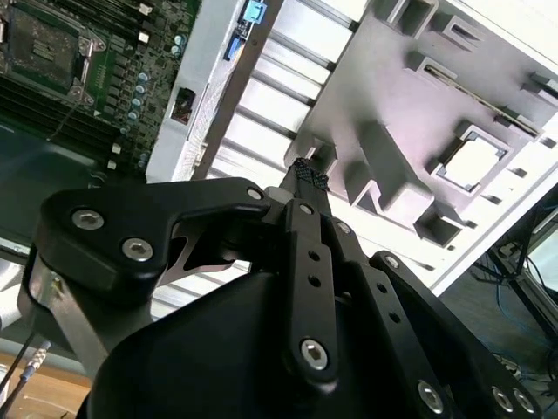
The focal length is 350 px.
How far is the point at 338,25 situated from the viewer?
0.315 m

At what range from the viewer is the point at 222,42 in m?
0.172

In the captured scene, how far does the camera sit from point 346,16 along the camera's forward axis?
312 millimetres

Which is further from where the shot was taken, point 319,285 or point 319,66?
point 319,66

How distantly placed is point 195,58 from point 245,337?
0.152 m

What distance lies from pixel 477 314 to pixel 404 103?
167.9cm

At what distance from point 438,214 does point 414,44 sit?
175 millimetres

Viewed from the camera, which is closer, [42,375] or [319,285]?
[319,285]

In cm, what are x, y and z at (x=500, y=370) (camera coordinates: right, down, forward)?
(5.7, 4.2, 8.8)

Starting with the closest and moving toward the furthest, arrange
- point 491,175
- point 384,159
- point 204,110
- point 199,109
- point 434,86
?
1. point 199,109
2. point 204,110
3. point 384,159
4. point 434,86
5. point 491,175

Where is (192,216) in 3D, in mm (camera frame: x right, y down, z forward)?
(-22, 2, 91)

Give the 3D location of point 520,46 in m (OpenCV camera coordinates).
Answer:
(0.222, -0.147, 0.313)

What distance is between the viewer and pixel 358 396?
6.7 cm

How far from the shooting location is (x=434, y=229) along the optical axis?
41.0 cm

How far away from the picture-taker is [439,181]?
0.387 meters

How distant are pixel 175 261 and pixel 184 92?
0.120 meters

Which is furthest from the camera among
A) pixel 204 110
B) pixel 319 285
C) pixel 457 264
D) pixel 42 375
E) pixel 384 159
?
pixel 42 375

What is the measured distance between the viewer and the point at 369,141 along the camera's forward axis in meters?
0.349

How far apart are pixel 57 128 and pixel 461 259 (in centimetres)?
50.4

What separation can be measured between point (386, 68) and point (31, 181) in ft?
1.130

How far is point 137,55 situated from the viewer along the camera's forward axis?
1.037ft

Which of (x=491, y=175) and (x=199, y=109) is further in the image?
(x=491, y=175)

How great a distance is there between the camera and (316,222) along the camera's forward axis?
0.378 ft
